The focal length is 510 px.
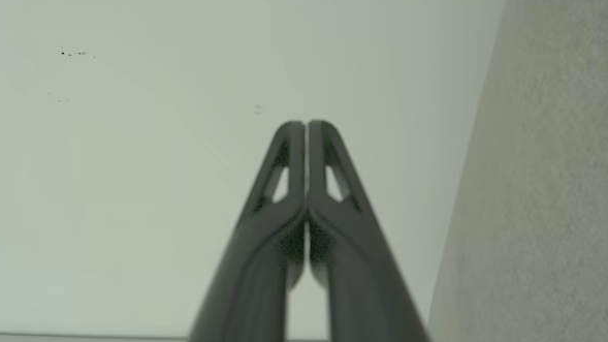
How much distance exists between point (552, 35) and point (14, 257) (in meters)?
1.03

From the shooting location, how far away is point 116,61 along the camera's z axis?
2.262 ft

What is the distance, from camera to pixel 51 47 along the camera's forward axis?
2.226 feet

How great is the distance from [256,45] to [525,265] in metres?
0.45

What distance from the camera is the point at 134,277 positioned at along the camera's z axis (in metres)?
1.02

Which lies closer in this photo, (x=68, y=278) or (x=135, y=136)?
(x=135, y=136)

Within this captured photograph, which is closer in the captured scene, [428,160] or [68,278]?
[428,160]

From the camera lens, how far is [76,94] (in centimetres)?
73.0

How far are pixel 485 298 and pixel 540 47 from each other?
211 millimetres

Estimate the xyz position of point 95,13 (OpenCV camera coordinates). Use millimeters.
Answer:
(-276, -207, 640)

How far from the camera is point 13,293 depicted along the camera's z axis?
1.07 metres

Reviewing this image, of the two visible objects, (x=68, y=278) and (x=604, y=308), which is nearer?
(x=604, y=308)

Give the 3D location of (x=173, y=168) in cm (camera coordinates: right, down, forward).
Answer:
(-21.1, -0.5, 82.1)

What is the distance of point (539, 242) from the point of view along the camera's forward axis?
12.47 inches

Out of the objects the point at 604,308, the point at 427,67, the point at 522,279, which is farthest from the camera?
the point at 427,67

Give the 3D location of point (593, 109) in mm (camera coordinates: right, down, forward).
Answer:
(145, -31, 250)

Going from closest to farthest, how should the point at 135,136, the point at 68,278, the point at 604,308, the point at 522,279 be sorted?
the point at 604,308
the point at 522,279
the point at 135,136
the point at 68,278

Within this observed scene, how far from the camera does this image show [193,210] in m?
0.88

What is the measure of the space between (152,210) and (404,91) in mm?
481

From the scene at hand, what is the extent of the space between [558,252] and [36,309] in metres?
1.12

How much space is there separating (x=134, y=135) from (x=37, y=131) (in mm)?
154

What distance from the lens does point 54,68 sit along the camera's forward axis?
2.303 ft

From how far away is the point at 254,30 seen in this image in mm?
642
